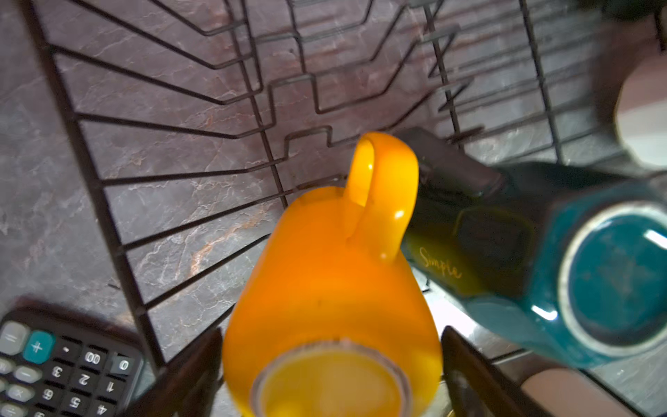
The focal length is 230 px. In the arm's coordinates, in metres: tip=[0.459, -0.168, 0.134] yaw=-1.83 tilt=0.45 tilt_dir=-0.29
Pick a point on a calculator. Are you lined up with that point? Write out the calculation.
Calculator: pixel (70, 369)
Spot straight below the gripper: (329, 342)
Gap right in the picture ≈ -0.210 m
Gap up in the picture ≈ -0.074 m
Picture right, in the arm's axes = (cos(yaw), sin(yaw)) = (cos(-1.83), sin(-1.83)) = (-0.256, -0.967)
Picture up, in the arm's axes = (-sin(yaw), cos(yaw)) = (0.967, -0.256)
Move = gap right × picture right + gap up × picture up = -0.210 × (-0.256, -0.967) + (-0.074) × (0.967, -0.256) = (-0.018, 0.222) m
Target = tip + move = (0.459, -0.168) + (-0.018, 0.222) = (0.441, 0.054) m
Distance to move = √((-0.018)² + 0.222²) = 0.223 m
Lined up (within 0.02 m)? 0.223 ≥ 0.02, so no
